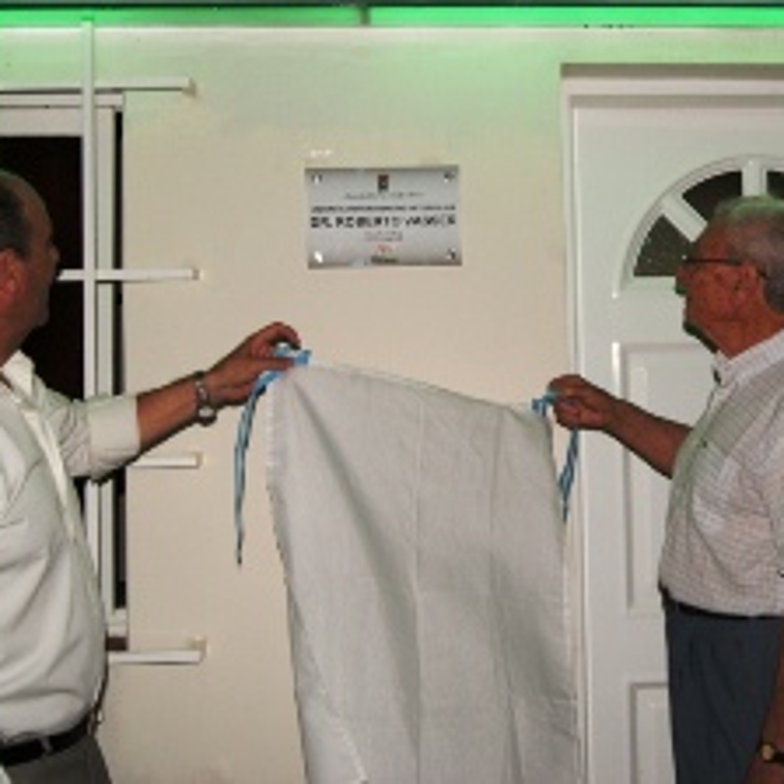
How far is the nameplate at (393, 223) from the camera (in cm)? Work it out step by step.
Endpoints: (306, 218), (457, 215)
Physical size: about 30.1 cm
Apparent size = sqrt((457 - 306)^2 + (218 - 215)^2) = 151 px
Focal length: about 1440 px
Depth = focal length * physical size / apparent size = 1440 * 30.1 / 151 = 287.0 cm
